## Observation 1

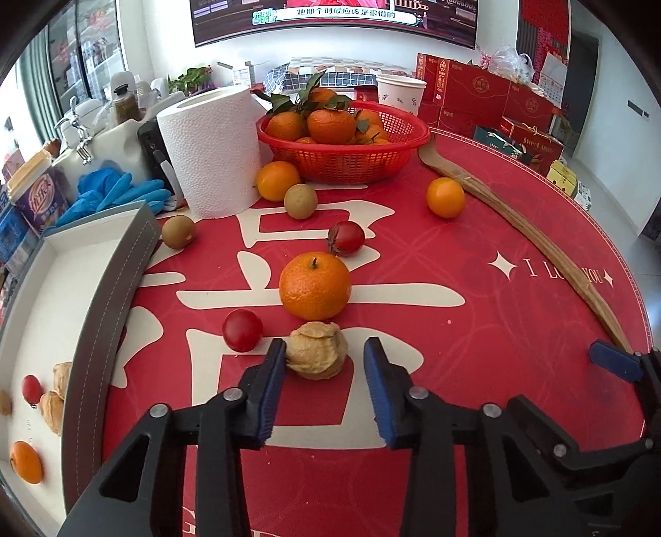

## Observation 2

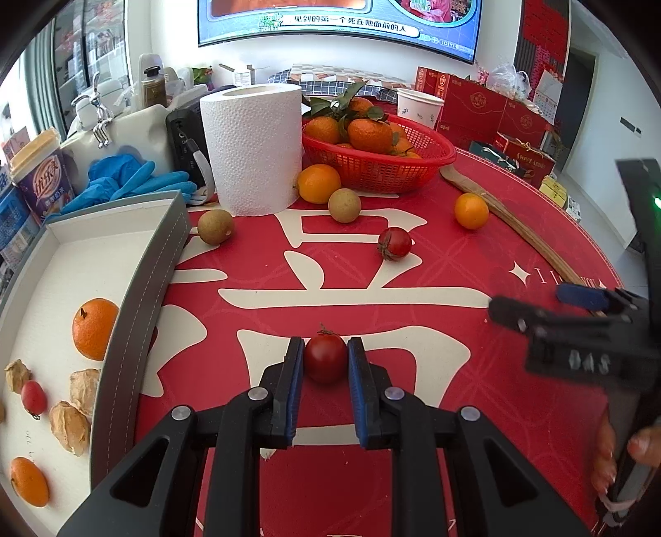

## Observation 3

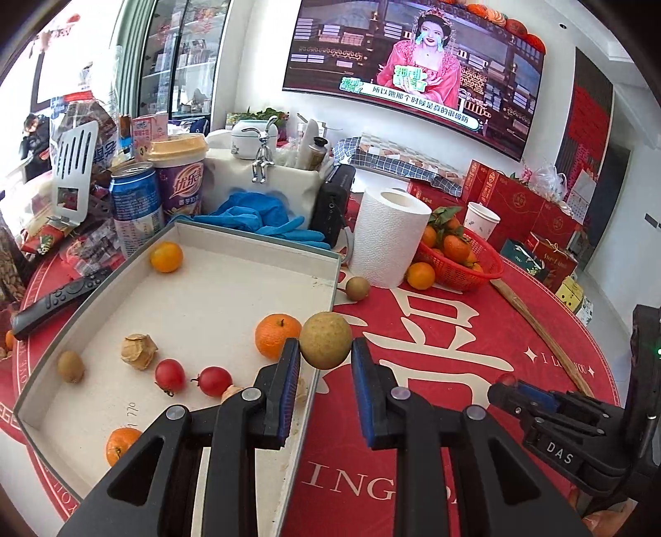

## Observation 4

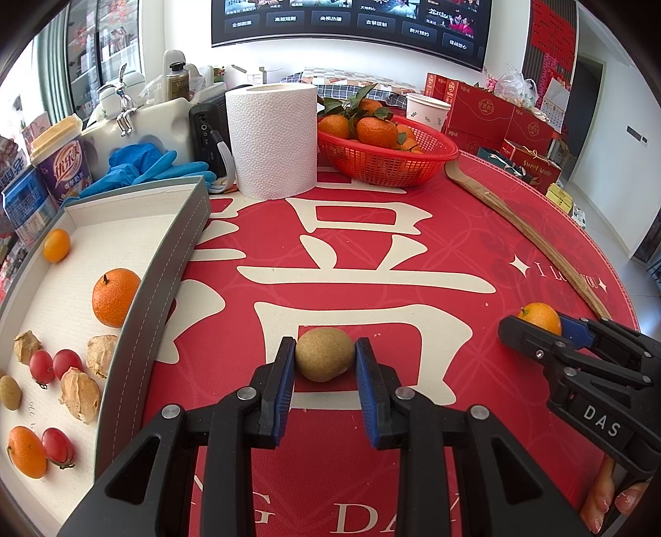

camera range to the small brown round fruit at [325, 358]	104 millimetres
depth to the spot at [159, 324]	122 millimetres
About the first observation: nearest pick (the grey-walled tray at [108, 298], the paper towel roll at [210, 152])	the grey-walled tray
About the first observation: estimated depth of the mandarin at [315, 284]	119 millimetres
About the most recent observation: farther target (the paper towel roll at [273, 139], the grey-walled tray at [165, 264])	the paper towel roll
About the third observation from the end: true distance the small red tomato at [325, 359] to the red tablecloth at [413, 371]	52 millimetres
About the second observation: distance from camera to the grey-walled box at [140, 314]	111 millimetres
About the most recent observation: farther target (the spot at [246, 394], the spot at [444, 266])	the spot at [444, 266]
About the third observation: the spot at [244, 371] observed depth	178 millimetres
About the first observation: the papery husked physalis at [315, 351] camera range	106 millimetres
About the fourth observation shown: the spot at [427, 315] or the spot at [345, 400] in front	the spot at [345, 400]
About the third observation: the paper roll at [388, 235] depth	253 millimetres
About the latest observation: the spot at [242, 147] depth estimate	174 millimetres
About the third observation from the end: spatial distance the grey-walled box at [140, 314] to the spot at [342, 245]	138 millimetres
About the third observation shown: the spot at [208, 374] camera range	149 millimetres
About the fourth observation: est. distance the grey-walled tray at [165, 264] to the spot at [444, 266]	188 millimetres
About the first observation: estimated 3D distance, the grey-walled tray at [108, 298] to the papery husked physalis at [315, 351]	134 millimetres
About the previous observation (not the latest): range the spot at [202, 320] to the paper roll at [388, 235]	199 millimetres
